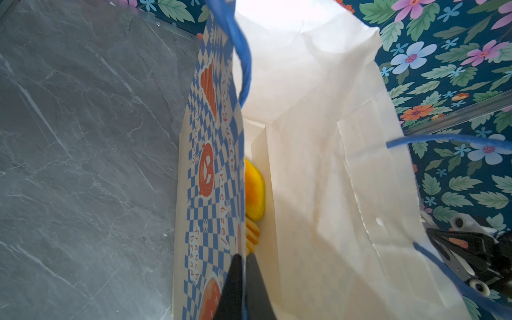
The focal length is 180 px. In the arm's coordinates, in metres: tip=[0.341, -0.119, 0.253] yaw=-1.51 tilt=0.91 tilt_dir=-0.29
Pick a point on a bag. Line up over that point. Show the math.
Bag: at (312, 34)
Where the gripper would land: (188, 245)
Error right in the picture ≈ 0.052 m
Error up in the picture ≈ 0.160 m
Picture right, in the arm's axes = (cos(yaw), sin(yaw)) = (cos(-1.51), sin(-1.51)) = (0.061, -0.998)
Picture up, in the arm's axes = (-sin(yaw), cos(yaw)) = (0.998, 0.061)
Move = error right × picture right + error up × picture up = 0.052 × (0.061, -0.998) + 0.160 × (0.998, 0.061) = (0.163, -0.042) m
Target = tip + move = (0.341, -0.119) + (0.163, -0.042) = (0.504, -0.161) m
Distance to move = √(0.163² + (-0.042)²) = 0.168 m
Lined up to begin with (within 0.02 m)? 0.168 ≥ 0.02, so no
